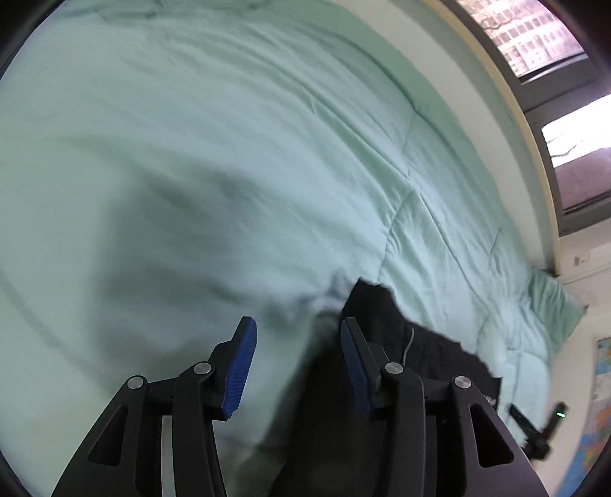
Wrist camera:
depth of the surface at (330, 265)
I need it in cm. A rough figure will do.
19

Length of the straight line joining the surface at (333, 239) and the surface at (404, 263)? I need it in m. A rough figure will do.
0.11

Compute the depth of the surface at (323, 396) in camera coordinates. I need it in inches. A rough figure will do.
6

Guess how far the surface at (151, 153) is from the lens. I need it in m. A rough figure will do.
0.13

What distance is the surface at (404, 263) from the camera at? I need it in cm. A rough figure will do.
25

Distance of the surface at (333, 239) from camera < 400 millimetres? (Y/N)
Y.

